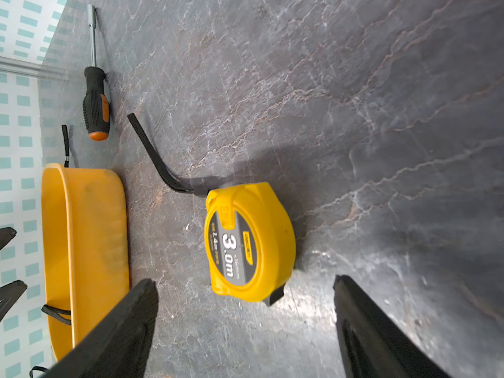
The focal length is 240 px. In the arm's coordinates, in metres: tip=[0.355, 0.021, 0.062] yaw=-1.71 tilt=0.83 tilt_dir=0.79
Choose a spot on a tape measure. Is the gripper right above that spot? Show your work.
Tape measure: pixel (250, 243)
Spot straight below the gripper: (286, 270)
Error right in the image ≈ -0.016 m
Error up in the image ≈ 0.011 m
Image right, in the arm's axes = (cos(yaw), sin(yaw)) = (cos(-1.71), sin(-1.71)) = (-0.139, -0.990)
Image up, in the arm's axes = (-sin(yaw), cos(yaw)) = (0.990, -0.139)
Move = error right × image right + error up × image up = -0.016 × (-0.139, -0.990) + 0.011 × (0.990, -0.139) = (0.013, 0.014) m
New position = tip + move = (0.355, 0.021) + (0.013, 0.014) = (0.368, 0.035) m
Distance to move = √(0.013² + 0.014²) = 0.019 m
Lined up (within 0.02 m)? 0.019 < 0.02, so yes
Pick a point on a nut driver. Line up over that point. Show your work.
Nut driver: pixel (96, 104)
Spot straight below the gripper: (286, 270)
Error right in the image ≈ -0.291 m
Error up in the image ≈ 0.119 m
Image right, in the arm's axes = (cos(yaw), sin(yaw)) = (cos(-1.71), sin(-1.71)) = (-0.139, -0.990)
Image up, in the arm's axes = (-sin(yaw), cos(yaw)) = (0.990, -0.139)
Move = error right × image right + error up × image up = -0.291 × (-0.139, -0.990) + 0.119 × (0.990, -0.139) = (0.158, 0.272) m
New position = tip + move = (0.355, 0.021) + (0.158, 0.272) = (0.513, 0.293) m
Distance to move = √(0.158² + 0.272²) = 0.315 m
Lined up to begin with (within 0.02 m)? 0.315 ≥ 0.02, so no
